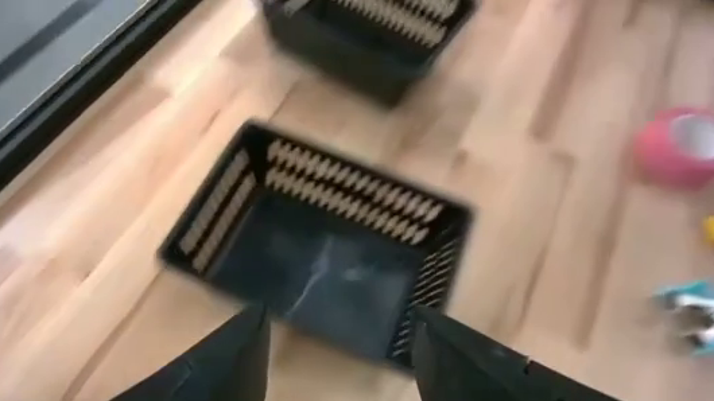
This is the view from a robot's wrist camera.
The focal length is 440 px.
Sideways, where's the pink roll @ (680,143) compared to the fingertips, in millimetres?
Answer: 288 millimetres to the right
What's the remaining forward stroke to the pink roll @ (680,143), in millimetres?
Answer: 251 millimetres
